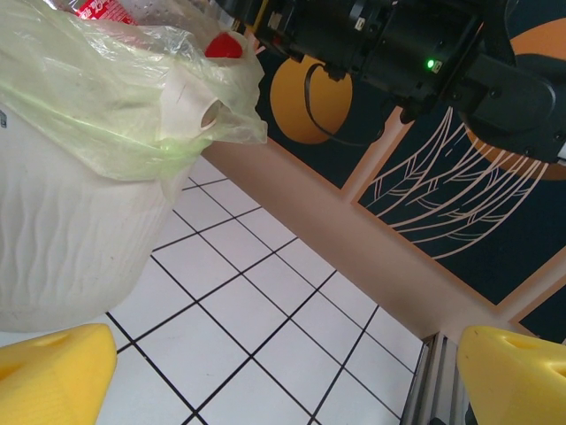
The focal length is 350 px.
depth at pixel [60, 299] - 0.322 m.
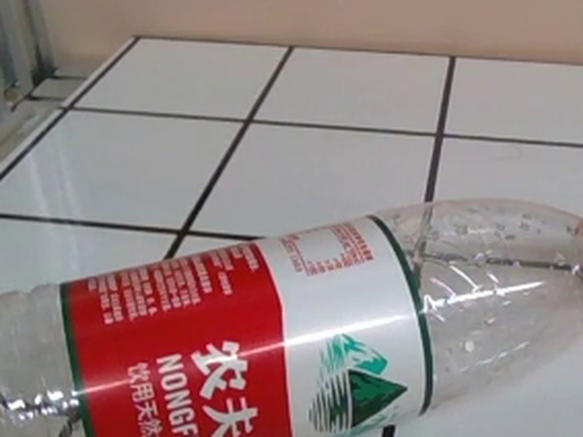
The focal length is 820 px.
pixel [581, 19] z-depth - 0.459 m.
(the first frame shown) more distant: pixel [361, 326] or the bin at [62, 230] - Pixel [361, 326].
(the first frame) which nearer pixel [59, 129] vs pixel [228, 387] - Pixel [59, 129].
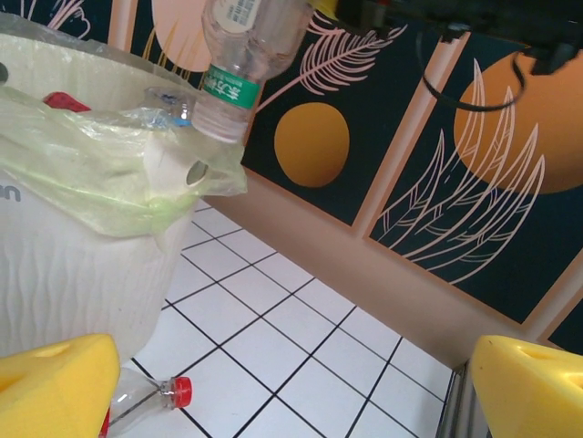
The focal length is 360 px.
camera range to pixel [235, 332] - 0.534 m.
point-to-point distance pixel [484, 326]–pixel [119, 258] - 0.635 m.
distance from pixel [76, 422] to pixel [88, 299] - 0.287 m.
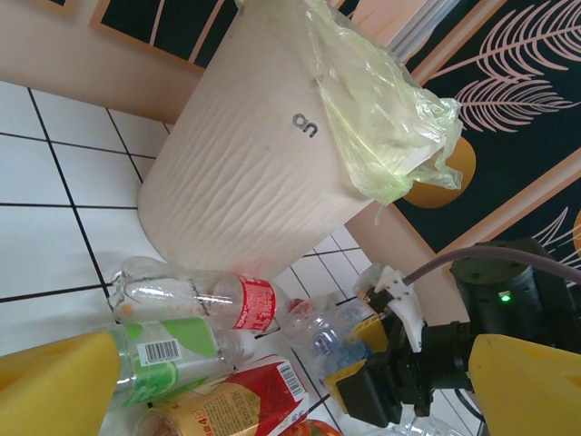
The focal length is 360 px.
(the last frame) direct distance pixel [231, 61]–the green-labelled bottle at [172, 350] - 0.255 m.
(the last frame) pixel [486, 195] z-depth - 0.739 m.
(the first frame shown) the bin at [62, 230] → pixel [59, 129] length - 0.093 m.
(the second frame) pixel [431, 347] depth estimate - 0.225 m.
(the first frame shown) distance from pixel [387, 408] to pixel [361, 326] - 0.135 m.
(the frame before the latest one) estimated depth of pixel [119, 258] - 0.317 m.
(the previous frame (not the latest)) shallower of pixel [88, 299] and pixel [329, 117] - Pixel [88, 299].
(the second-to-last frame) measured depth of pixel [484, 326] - 0.659 m.
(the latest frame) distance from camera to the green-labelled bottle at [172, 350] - 0.280 m.
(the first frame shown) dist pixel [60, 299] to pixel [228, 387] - 0.197 m.
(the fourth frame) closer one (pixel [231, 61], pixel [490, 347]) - Pixel [490, 347].
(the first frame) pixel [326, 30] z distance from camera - 0.239 m.
